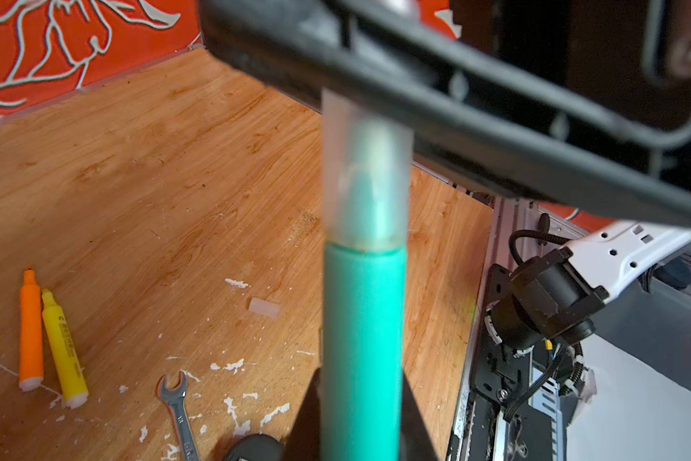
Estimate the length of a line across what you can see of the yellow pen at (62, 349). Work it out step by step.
True size ≈ 12.0 cm
Endpoints: (45, 289), (79, 406)
Size in the image = √((79 − 45)² + (406 − 289)²) = 122 px
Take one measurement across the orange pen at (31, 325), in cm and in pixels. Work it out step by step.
True size ≈ 11.9 cm
Endpoints: (31, 267), (31, 389)
Size in the image = 389 − 267 = 122 px
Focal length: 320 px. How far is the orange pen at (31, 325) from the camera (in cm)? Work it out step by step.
Depth = focal length × true size / size in the image = 320 × 11.9 / 122 = 31.2 cm
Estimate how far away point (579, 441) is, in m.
0.376
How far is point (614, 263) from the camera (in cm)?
31.9
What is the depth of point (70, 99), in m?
0.512
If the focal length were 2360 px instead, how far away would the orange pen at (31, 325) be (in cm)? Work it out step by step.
Depth = focal length × true size / size in the image = 2360 × 11.9 / 122 = 230.2 cm
